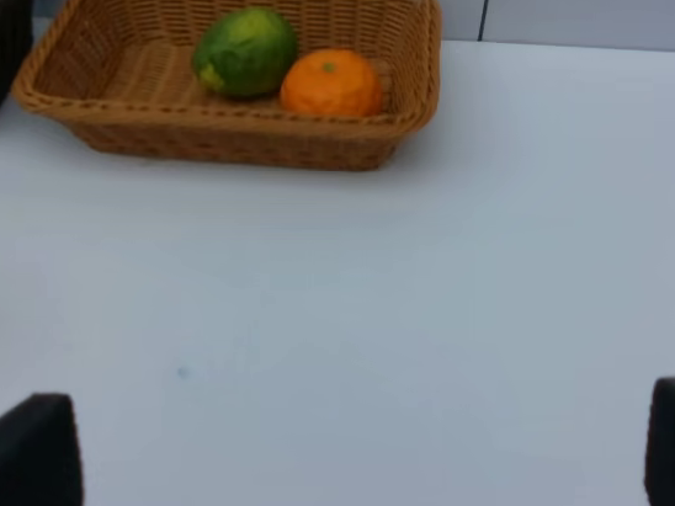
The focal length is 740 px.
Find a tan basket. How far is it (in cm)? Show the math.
Pixel: (229, 142)
Endpoints: (28, 57), (440, 80)
Span in the image = √((440 − 28)² + (80 − 57)²) = 413 px
Actual span ≈ 30.0 cm
Depth = focal length × actual span / span in the image = 740 × 30.0 / 413 = 53.8 cm
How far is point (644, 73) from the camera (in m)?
0.655
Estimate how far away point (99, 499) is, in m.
0.384
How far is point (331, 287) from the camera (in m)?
0.483
